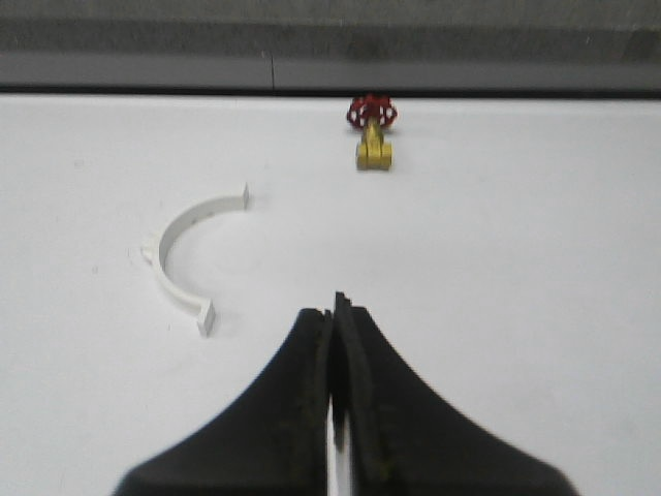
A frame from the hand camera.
(1) If you measured from the camera, would the spot at pixel (149, 265) or the spot at pixel (318, 73) be closer?
Solution: the spot at pixel (149, 265)
(2) If you measured from the camera, would the spot at pixel (604, 290) or the spot at pixel (520, 195) be closer?
Solution: the spot at pixel (604, 290)
(3) If you measured from the camera, would the spot at pixel (88, 399) or the spot at pixel (327, 210) be closer?
Solution: the spot at pixel (88, 399)
(4) the depth at the spot at pixel (91, 289)?
Solution: approx. 40.5 cm
(5) Measure how far the spot at pixel (520, 195) and the spot at pixel (149, 265) are from each other.
Solution: approx. 34.0 cm
